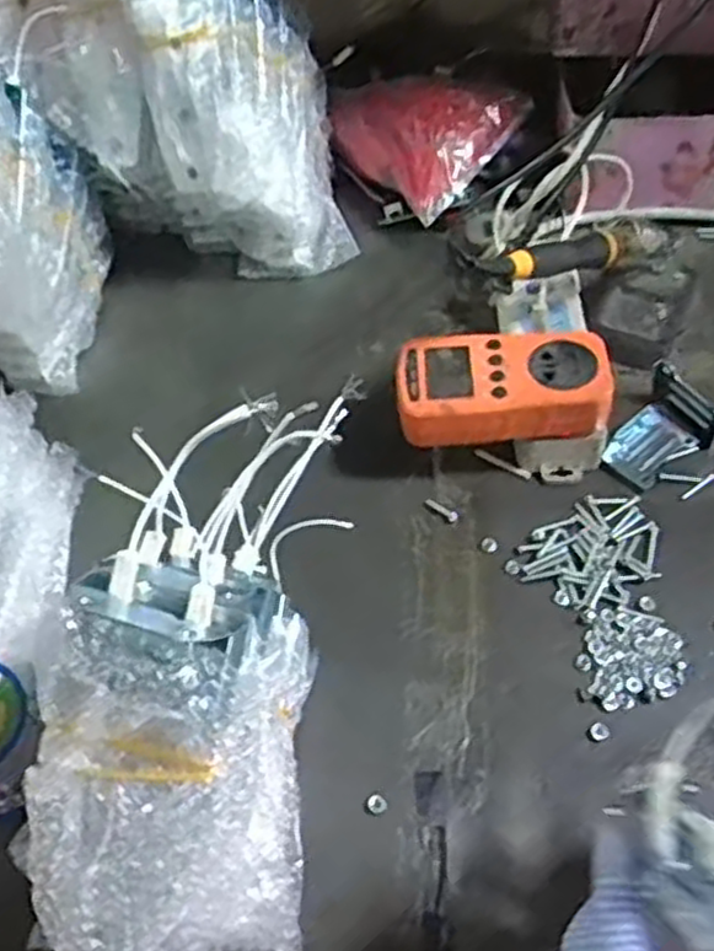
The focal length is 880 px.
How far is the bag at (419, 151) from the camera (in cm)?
71.4
